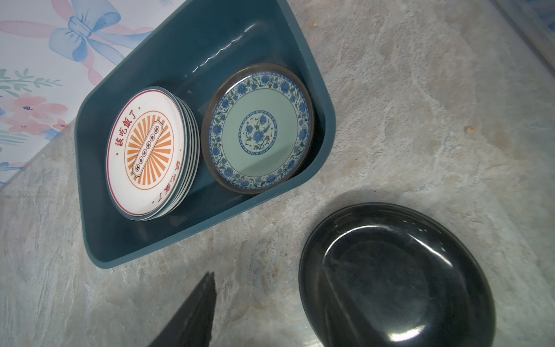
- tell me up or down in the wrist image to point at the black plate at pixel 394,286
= down
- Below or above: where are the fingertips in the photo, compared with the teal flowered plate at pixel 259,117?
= below
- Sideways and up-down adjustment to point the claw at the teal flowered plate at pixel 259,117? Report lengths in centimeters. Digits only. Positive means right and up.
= (-1.0, 3.7)
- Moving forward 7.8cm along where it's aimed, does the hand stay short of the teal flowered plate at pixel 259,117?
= yep
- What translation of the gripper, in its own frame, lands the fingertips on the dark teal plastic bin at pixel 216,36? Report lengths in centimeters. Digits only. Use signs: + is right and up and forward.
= (-7.2, 12.7, 26.8)
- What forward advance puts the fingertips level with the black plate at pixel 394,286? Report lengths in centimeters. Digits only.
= 6.0
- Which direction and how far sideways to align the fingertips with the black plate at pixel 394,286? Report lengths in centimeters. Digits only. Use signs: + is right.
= 12.3
